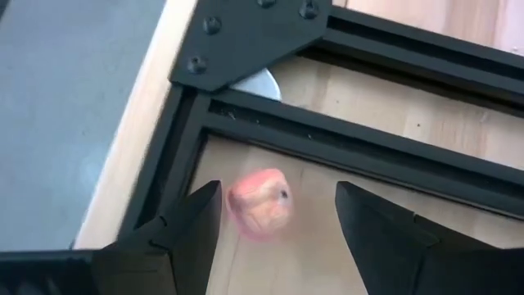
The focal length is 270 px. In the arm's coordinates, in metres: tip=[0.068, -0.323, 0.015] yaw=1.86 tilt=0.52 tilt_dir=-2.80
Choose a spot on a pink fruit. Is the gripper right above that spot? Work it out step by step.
Pink fruit: pixel (259, 203)
Spot straight below the gripper: (285, 193)
Error right in the image ≈ -0.012 m
Error up in the image ≈ -0.004 m
Image right, in the arm's axes = (cos(yaw), sin(yaw)) = (cos(1.86), sin(1.86)) = (-0.285, 0.958)
Image up, in the arm's axes = (-sin(yaw), cos(yaw)) = (-0.958, -0.285)
Move = error right · image right + error up · image up = -0.012 · (-0.285, 0.958) + (-0.004) · (-0.958, -0.285) = (0.007, -0.010) m
Target = tip + move = (0.068, -0.323) + (0.007, -0.010) = (0.075, -0.333) m
Distance to move = √(0.007² + (-0.010)²) = 0.012 m
Lined up (within 0.02 m)? 0.012 < 0.02, so yes
